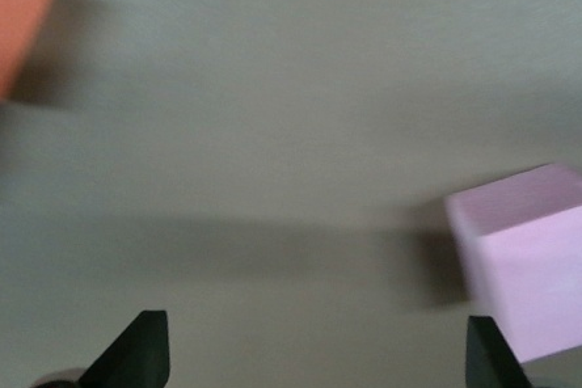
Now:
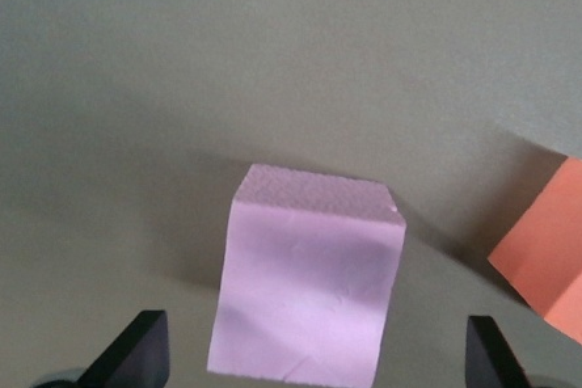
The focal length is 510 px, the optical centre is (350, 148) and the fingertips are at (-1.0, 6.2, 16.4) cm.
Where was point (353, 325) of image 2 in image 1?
out of view
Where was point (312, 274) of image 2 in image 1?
[561, 263]
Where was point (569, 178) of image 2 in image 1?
out of view
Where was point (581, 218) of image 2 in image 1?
out of view
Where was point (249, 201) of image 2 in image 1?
[487, 231]
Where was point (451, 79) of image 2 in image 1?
[572, 56]
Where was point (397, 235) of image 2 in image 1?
out of view
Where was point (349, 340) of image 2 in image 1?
out of view
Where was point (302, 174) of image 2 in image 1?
[491, 187]
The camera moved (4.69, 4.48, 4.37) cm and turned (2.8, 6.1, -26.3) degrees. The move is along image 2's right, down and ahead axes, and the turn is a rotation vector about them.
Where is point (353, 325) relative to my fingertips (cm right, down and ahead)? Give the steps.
Same point in image 1: out of view, so can't triangulate
Estimated depth ~ 17.6 cm
Right of the camera = (x - centre x) * depth / focal length = (353 - 350) * 17.6 / 510 = 0.1 cm
Down from the camera = (y - centre y) * depth / focal length = (325 - 148) * 17.6 / 510 = 6.1 cm
Offset = (right, down, depth) - fingertips = (0.1, 6.1, 17.6) - (-1.0, 6.2, 16.4) = (1.1, -0.1, 1.2) cm
Is that point where the fingertips would close? maybe
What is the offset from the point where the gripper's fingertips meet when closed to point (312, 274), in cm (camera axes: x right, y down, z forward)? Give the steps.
Same point in image 1: (561, 263)
Lens distortion: small
Without the rotation = (561, 263) rotated by (-2.8, -6.1, 26.3) degrees = (428, 353)
Shift in x = 428 - 312 = 116 px
Pixels from centre = 428 - 350 = 78 px
Depth = (focal length * move right - pixels from centre * move ahead) / shift = (510 * 4.69 - 78 * 4.37) / 116 = (2391.9 - 340.86) / 116 = 2051.04 / 116 = 17.7 cm
Right of the camera = (x - centre x) * depth / focal length = (312 - 350) * 17.7 / 510 = -1.3 cm
Down from the camera = (y - centre y) * depth / focal length = (274 - 148) * 17.7 / 510 = 4.4 cm
Offset = (right, down, depth) - fingertips = (-1.3, 4.4, 17.7) - (-1.0, 6.2, 16.4) = (-0.3, -1.8, 1.3) cm
Is that point where the fingertips would close? maybe
